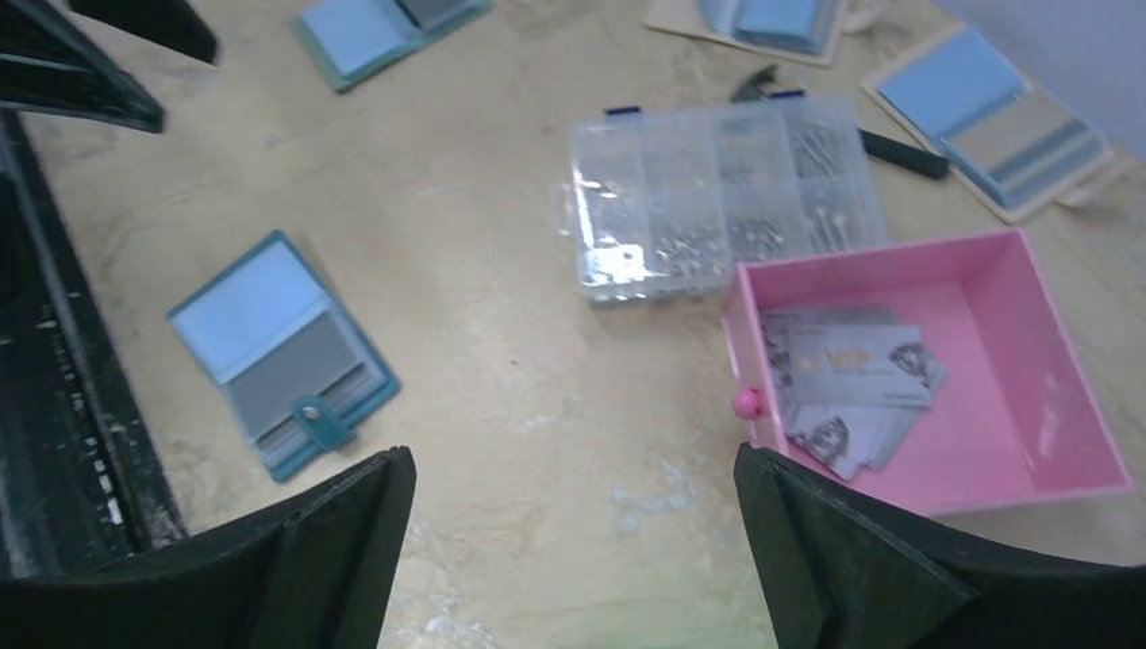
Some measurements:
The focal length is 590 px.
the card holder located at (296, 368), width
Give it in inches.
3.9 in
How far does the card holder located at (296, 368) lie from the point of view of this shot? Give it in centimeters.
40.4 cm
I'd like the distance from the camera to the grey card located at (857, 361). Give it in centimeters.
38.2 cm
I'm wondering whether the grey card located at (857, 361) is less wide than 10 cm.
yes
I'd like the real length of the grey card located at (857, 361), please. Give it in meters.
0.086 m
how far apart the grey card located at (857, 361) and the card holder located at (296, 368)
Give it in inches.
14.9 in
